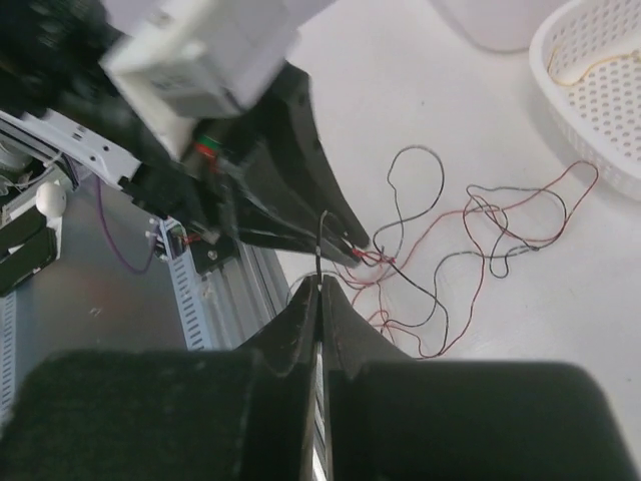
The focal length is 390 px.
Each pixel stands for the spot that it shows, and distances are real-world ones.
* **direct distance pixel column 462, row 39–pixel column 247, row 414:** 620 millimetres.
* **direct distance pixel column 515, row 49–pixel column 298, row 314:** 529 millimetres.
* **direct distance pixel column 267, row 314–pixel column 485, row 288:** 261 millimetres.
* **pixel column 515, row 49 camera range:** 488 millimetres.
